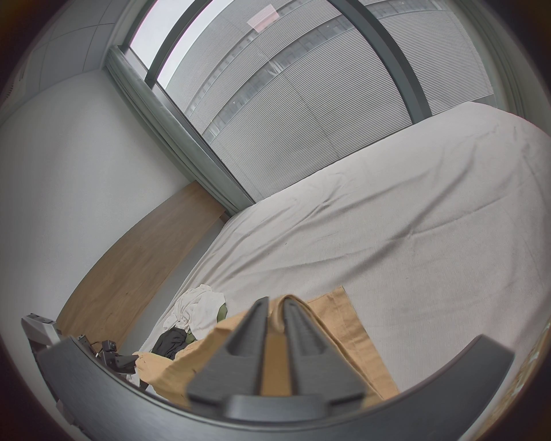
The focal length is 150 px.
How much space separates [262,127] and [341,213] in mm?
863

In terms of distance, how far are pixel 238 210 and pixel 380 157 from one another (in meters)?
1.093

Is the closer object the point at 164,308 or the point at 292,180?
the point at 164,308

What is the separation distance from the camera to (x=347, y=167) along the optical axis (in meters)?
0.624

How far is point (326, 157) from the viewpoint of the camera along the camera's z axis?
0.912 meters

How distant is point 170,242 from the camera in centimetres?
88.2

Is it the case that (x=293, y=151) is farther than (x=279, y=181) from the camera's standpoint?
No

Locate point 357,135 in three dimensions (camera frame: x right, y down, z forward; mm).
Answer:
(512, -527, 766)

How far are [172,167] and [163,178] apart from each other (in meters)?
0.148

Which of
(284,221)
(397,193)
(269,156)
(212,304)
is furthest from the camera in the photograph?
(269,156)

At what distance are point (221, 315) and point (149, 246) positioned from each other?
30.07 inches

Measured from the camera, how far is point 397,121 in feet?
2.058

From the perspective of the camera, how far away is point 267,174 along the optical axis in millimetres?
1122

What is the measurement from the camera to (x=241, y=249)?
64.5 centimetres

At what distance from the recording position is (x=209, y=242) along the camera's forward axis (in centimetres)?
115.4

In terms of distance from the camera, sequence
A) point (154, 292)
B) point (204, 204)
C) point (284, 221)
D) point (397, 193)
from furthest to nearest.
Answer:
1. point (204, 204)
2. point (154, 292)
3. point (284, 221)
4. point (397, 193)

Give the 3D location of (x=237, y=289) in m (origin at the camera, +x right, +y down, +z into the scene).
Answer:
(-0.116, 0.215, 0.434)

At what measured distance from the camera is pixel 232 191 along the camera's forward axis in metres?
1.180

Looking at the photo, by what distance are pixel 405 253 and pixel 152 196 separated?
1399mm

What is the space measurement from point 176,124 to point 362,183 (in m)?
1.311

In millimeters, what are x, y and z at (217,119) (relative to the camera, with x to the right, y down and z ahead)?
(-448, -793, 979)

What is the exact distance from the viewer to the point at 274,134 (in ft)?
3.072

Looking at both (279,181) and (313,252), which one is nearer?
(313,252)
